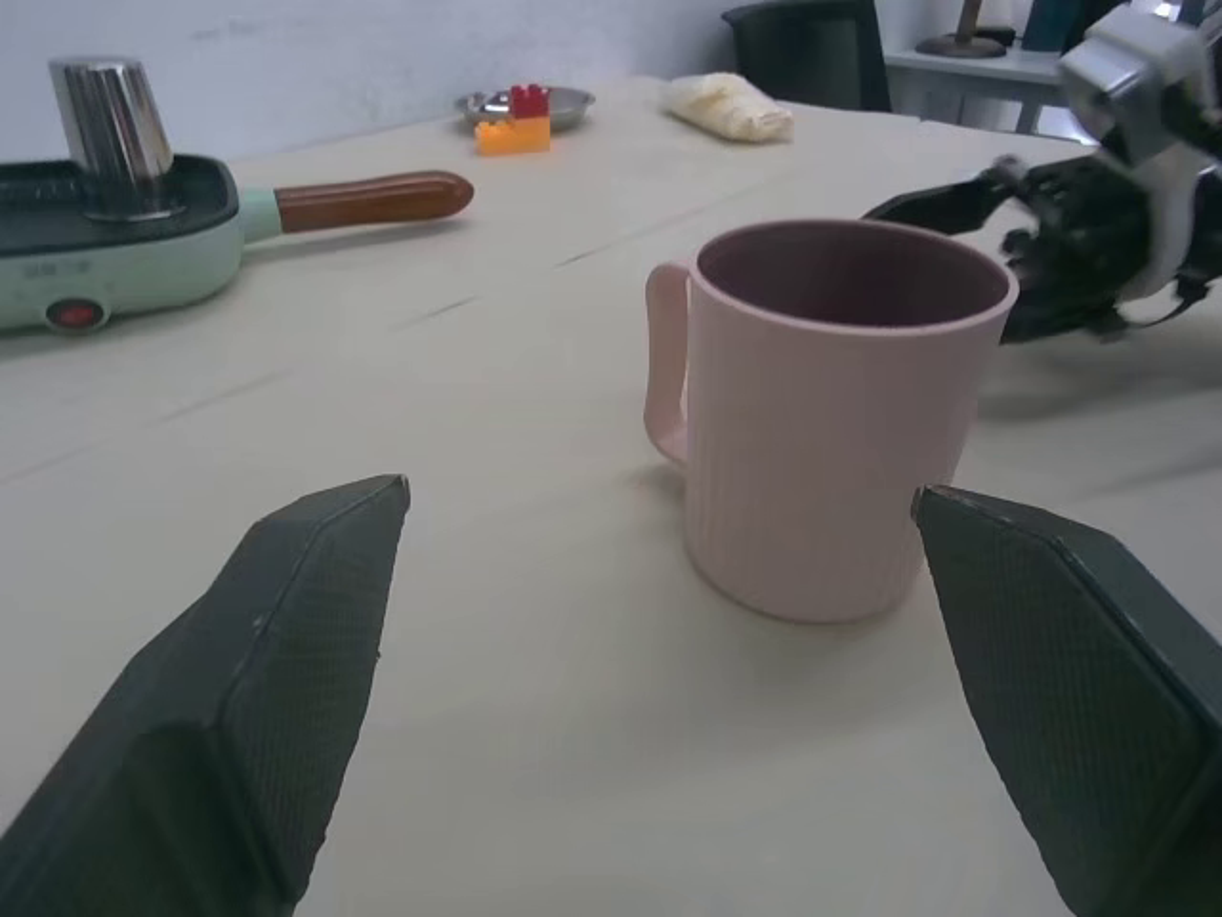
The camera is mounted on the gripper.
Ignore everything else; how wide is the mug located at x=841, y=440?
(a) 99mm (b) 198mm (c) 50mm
(a)
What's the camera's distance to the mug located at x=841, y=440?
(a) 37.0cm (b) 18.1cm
(b)
